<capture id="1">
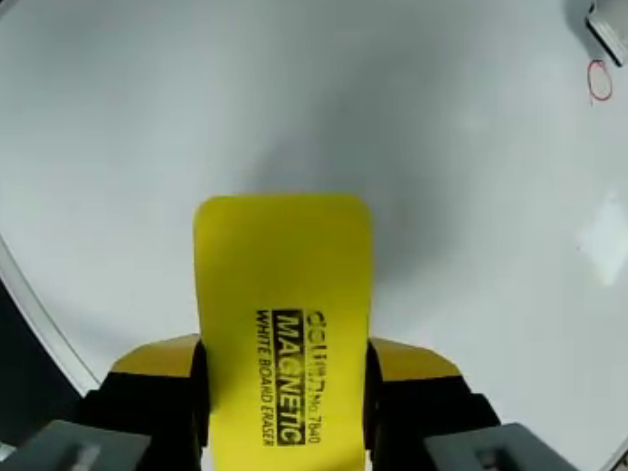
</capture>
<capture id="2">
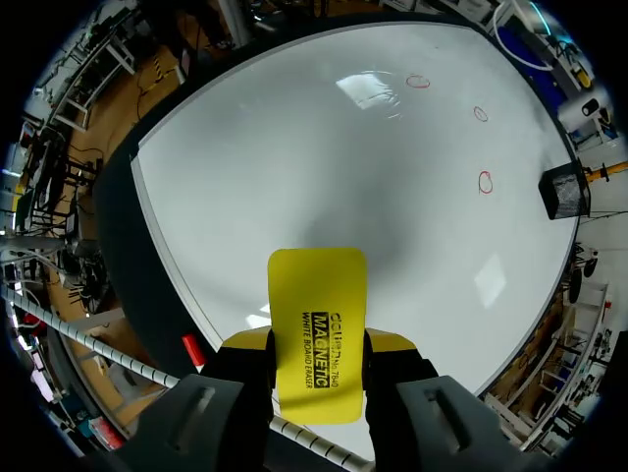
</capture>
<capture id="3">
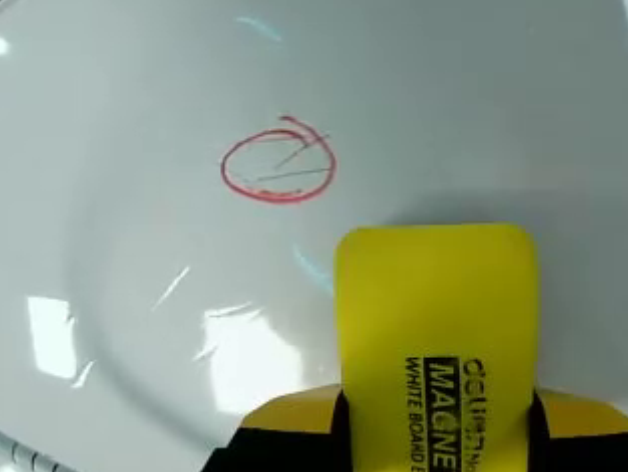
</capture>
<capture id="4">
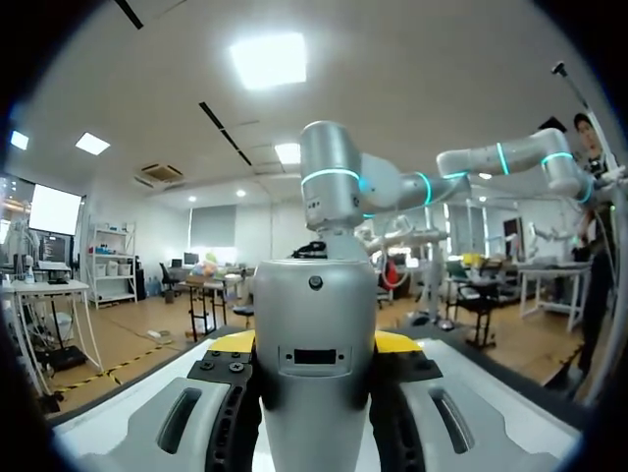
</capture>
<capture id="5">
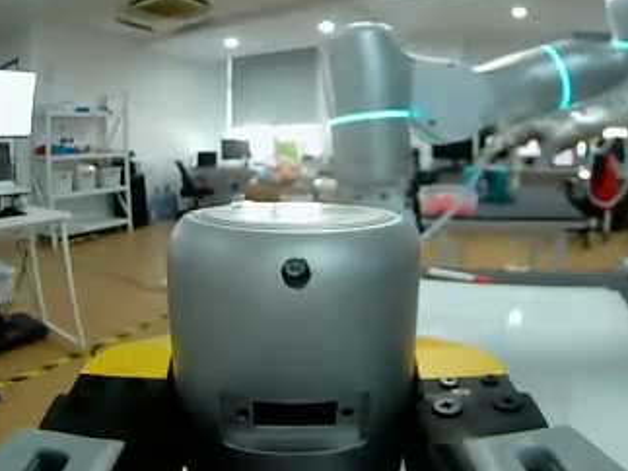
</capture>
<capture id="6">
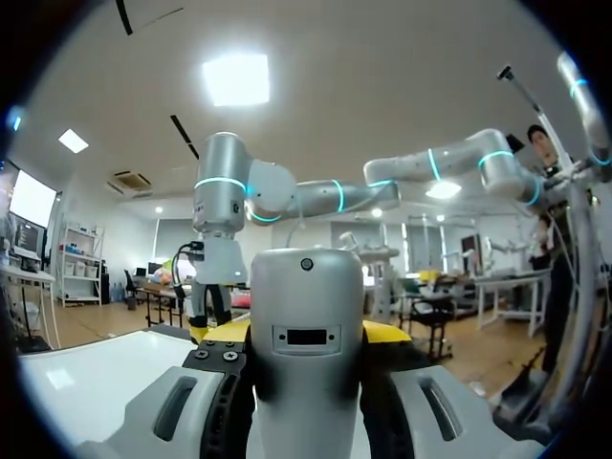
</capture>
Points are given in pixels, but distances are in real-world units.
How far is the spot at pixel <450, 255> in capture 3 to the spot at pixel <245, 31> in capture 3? Best guess: 116 mm.
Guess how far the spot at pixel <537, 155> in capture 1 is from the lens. Roughly 176 mm.
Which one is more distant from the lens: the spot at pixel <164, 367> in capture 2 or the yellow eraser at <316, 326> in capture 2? I'd go with the spot at pixel <164, 367> in capture 2.
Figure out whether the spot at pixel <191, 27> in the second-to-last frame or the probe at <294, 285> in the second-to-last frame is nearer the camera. The probe at <294, 285> in the second-to-last frame, it seems.
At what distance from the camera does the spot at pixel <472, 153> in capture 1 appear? I'd say 174 mm.
